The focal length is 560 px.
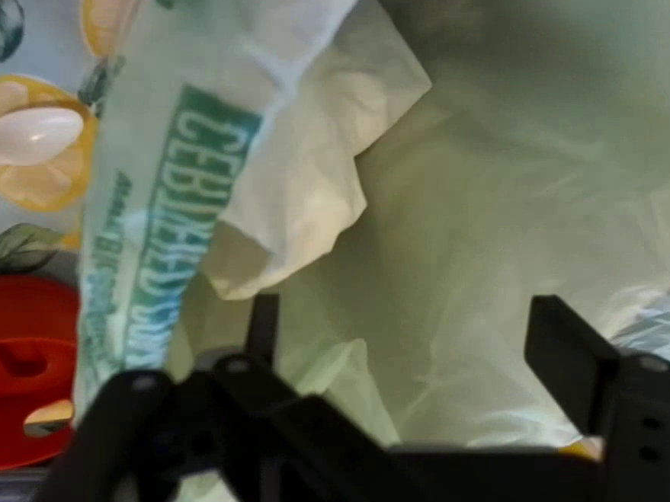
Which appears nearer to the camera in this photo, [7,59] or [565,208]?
[565,208]

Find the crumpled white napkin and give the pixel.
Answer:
[310, 181]

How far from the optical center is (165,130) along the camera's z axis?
0.115m

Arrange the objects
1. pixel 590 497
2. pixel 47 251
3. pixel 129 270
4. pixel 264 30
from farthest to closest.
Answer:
pixel 47 251 > pixel 129 270 > pixel 264 30 > pixel 590 497

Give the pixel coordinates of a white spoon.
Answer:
(31, 135)

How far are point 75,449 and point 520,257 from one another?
0.621 feet

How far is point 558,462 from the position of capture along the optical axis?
9.5 centimetres

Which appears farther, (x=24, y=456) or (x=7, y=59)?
(x=24, y=456)

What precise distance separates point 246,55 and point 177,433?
3.01 inches

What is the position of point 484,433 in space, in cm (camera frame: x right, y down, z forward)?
(6.4, 7.8, 24.3)

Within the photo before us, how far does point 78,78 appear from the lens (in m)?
0.293

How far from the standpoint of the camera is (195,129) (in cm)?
11.5

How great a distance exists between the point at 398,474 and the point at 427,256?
0.646ft

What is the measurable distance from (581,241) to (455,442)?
101 mm

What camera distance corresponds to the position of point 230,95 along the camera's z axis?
0.113 meters

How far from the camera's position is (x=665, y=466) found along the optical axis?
8.5 centimetres

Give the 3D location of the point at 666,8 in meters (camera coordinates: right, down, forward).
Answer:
(0.105, -0.077, 0.185)

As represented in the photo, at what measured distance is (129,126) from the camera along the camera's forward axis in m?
0.118

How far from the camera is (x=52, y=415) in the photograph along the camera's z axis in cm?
39.7
